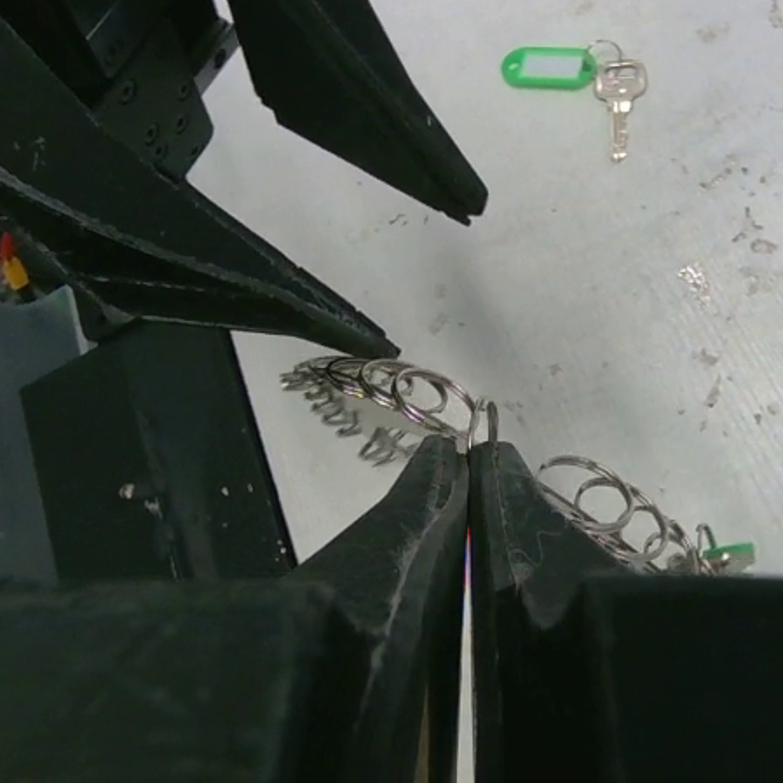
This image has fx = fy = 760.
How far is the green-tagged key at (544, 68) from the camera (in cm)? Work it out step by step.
Real span: about 4.8 cm
Edge pixels: (501, 68), (595, 68)
Span in pixels = 595 - 501 = 94 px
Depth = focal length * real span / span in pixels = 760 * 4.8 / 94 = 38.8 cm
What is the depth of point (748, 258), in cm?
33.4
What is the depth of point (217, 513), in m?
0.39
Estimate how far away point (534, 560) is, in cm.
8.5
